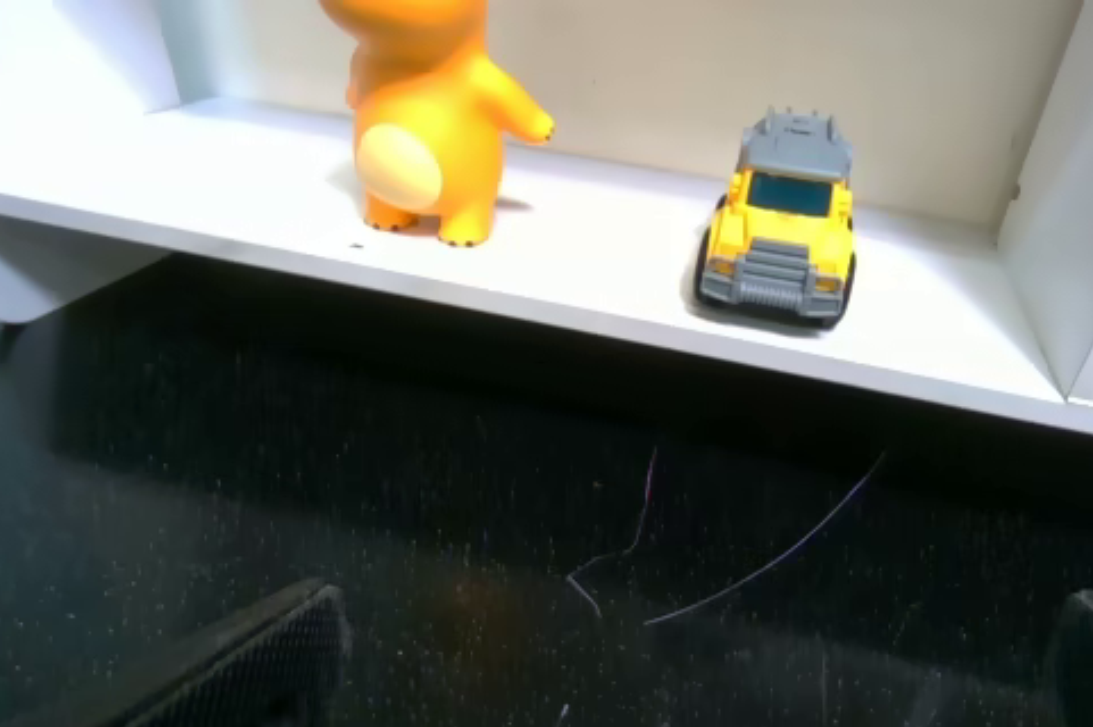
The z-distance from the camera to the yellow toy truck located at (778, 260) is 11in.
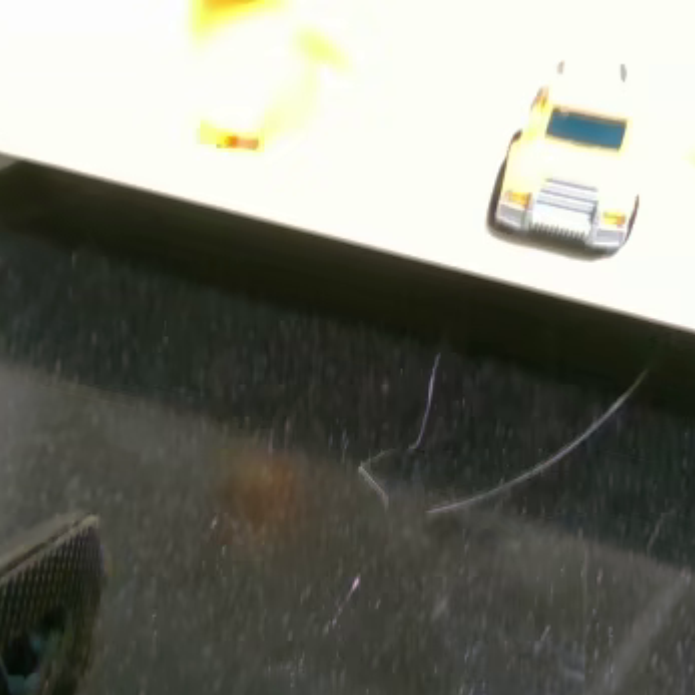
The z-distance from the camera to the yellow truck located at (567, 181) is 11in.
